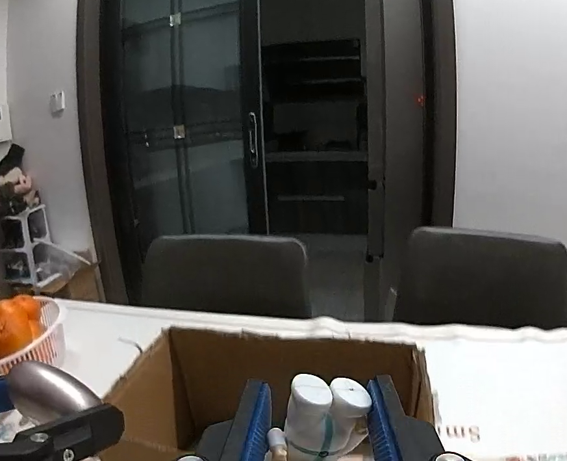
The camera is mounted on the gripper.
Is it more than 1.6 ft from the camera to point x=259, y=267? Format: JSON Answer: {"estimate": true}
Is it more than 2 ft from the camera to point x=443, y=35? Format: JSON Answer: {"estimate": true}
Is it more than 10 ft from the camera to point x=13, y=277? Format: JSON Answer: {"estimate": false}
Is it more than 2.6 ft from the camera to point x=195, y=62? Format: JSON Answer: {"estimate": true}
Is it more than 7 ft from the camera to point x=346, y=218? Format: JSON Answer: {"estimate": true}
Is it more than 2 ft from the camera to point x=484, y=122? Format: JSON Answer: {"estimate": true}
